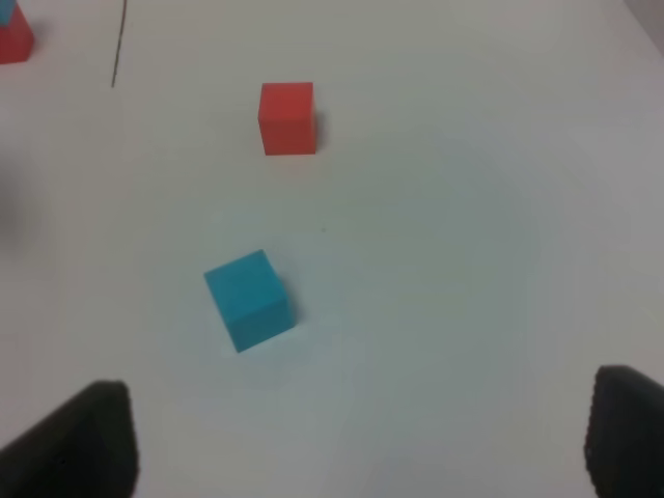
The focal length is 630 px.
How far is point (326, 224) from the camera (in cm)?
46.1
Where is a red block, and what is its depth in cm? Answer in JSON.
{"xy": [286, 113], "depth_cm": 47.5}
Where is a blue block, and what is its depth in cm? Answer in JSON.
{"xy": [247, 291], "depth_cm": 38.0}
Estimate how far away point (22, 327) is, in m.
0.415
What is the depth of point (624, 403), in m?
0.109
